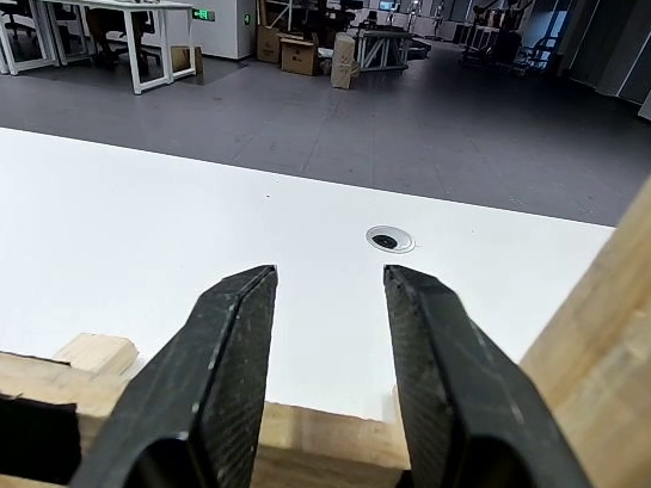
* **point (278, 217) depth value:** 17.3 in
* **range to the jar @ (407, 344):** no jar visible
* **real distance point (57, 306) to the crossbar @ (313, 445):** 11.0 in
